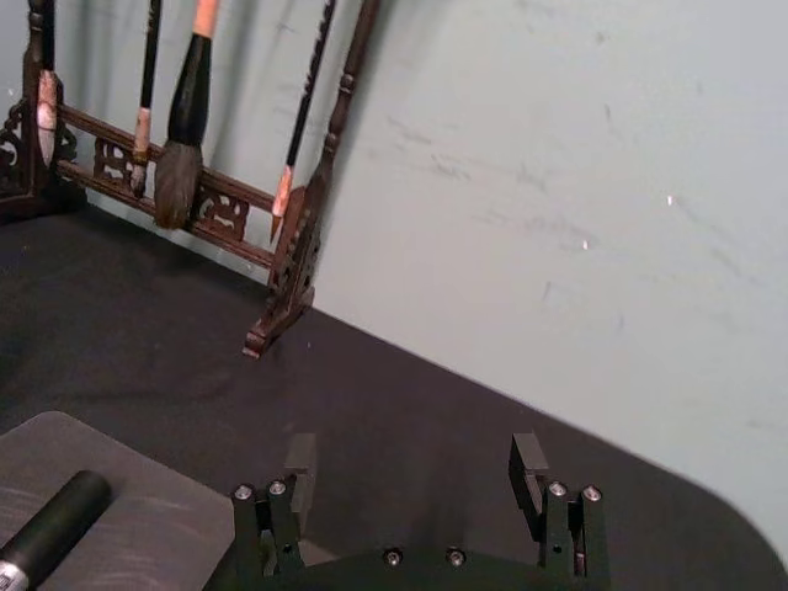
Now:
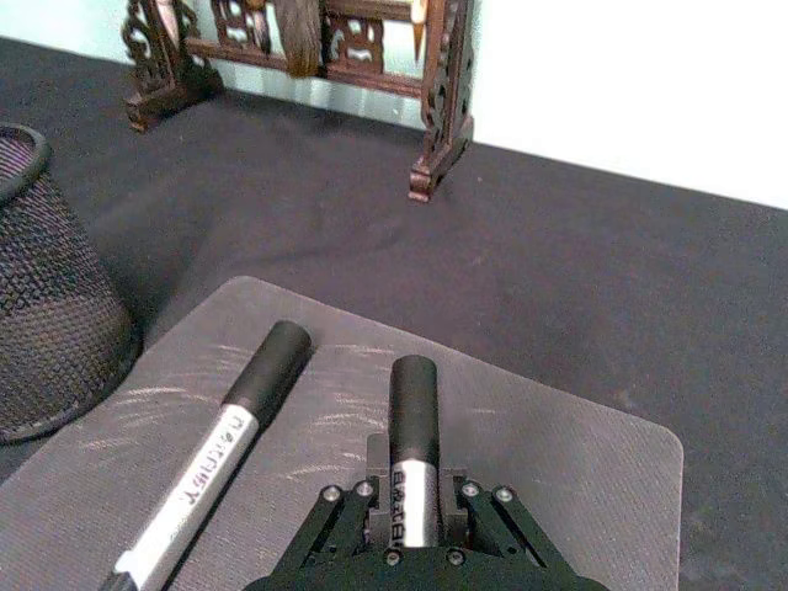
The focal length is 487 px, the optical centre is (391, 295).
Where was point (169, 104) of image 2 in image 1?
[20, 210]
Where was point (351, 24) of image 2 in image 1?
[222, 197]
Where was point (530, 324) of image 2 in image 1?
[321, 490]
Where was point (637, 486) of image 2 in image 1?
out of view
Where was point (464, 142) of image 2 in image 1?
[303, 307]
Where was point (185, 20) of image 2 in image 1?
[64, 142]
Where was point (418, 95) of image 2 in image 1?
[268, 266]
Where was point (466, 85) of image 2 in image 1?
[310, 265]
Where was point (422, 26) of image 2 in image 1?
[280, 218]
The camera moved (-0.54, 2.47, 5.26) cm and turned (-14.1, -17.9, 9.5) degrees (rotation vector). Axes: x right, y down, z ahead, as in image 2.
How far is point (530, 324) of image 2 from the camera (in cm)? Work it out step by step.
Same point in image 1: (321, 490)
Lens distortion: small
Without the rotation = (321, 490) rotated by (14.1, 17.9, -9.5) degrees = (496, 358)
Shift in x = 496 − 530 = -34 px
Pixels from centre = 496 − 391 = 105 px
Depth = (focal length × move right − pixels from centre × move ahead) / shift = (487 × (-0.54) − 105 × 5.26) / (-34) = (-262.98 − 552.3) / (-34) = -815.28 / (-34) = 24.0 cm
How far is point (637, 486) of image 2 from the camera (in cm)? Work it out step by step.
Same point in image 1: out of view, so can't triangulate
Depth by eye ≈ 18.1 cm
